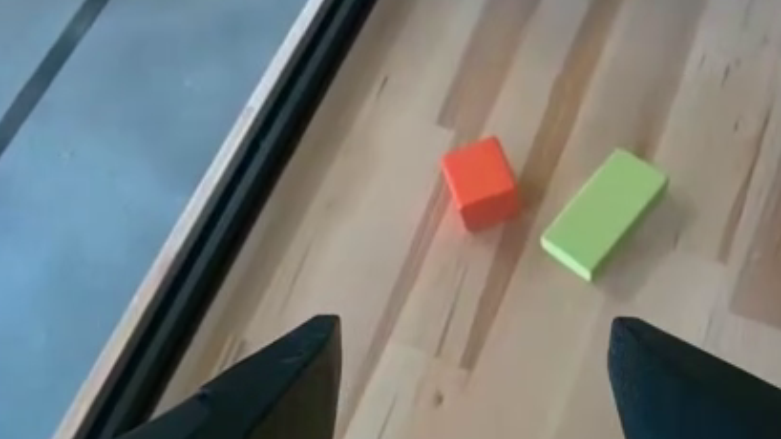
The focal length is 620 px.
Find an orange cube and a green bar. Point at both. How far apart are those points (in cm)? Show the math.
Orange cube: at (478, 180), depth ~ 28.8 cm
Green bar: at (604, 210), depth ~ 28.6 cm
Gap across the image ~ 6.0 cm
Depth gap = 28.8 - 28.6 = 0.2 cm
Straight-line distance = sqrt(gap across the image**2 + depth gap**2) = sqrt(6.0**2 + 0.2**2) = 6.0 cm
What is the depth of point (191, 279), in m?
0.316
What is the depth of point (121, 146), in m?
1.469
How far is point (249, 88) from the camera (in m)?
1.466
